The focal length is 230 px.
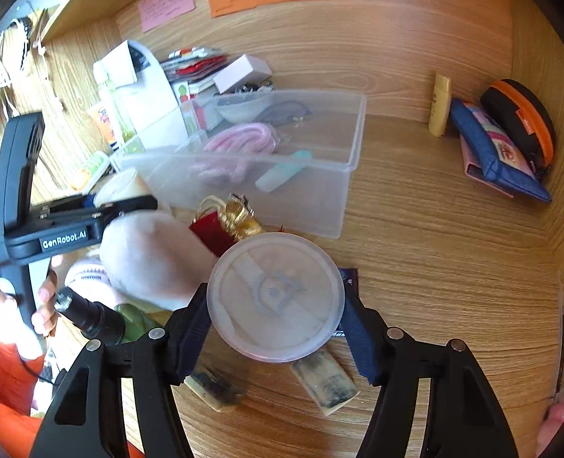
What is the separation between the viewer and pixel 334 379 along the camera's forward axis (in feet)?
0.349

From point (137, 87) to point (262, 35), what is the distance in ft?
0.762

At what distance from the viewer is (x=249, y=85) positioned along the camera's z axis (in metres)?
0.318

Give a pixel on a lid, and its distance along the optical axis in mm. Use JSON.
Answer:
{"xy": [276, 298], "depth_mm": 97}

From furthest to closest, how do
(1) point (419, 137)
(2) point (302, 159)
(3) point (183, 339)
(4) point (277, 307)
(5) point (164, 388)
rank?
(1) point (419, 137)
(2) point (302, 159)
(4) point (277, 307)
(3) point (183, 339)
(5) point (164, 388)

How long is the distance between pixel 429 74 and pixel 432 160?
0.162m

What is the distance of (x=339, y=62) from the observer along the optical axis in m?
0.294

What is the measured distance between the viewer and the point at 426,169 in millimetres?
233

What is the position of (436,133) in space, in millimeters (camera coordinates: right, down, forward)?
(243, -149, 278)

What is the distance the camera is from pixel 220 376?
11.9 cm

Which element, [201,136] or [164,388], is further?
[201,136]

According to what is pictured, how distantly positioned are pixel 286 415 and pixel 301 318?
0.233 feet

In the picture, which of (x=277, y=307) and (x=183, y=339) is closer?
(x=183, y=339)

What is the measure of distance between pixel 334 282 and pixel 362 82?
35.4 centimetres

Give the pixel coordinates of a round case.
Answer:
[520, 121]

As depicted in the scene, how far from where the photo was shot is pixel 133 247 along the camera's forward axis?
110 millimetres

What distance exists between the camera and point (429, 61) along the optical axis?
9.14 inches

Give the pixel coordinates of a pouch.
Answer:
(498, 151)

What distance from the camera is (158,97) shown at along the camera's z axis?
294 millimetres

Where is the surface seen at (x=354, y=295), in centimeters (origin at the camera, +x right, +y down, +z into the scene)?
(3.2, 3.0, 9.7)
